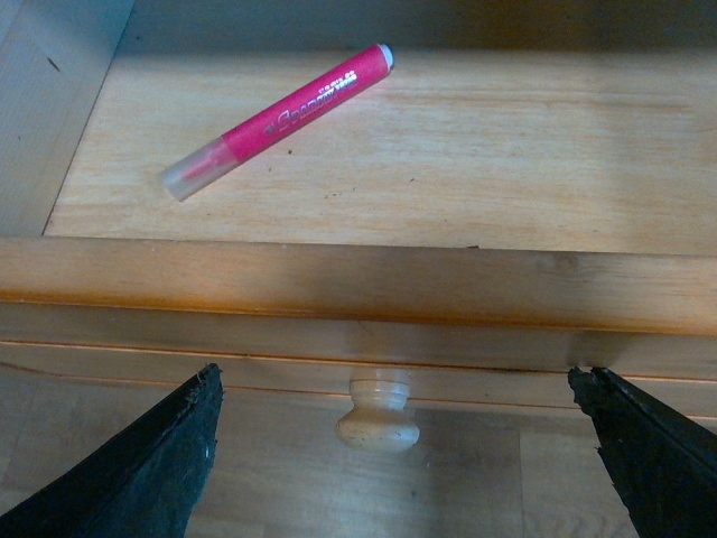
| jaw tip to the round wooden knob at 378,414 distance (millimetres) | 28 |
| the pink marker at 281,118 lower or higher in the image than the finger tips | higher |
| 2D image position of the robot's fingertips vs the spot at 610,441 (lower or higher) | higher |
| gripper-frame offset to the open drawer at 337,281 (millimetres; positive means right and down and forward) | -12, -29, -7 |
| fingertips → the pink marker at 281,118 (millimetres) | 157 |
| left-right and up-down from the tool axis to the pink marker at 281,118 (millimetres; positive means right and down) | -46, -27 |
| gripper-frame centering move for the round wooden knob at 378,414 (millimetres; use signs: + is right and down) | -3, 26 |
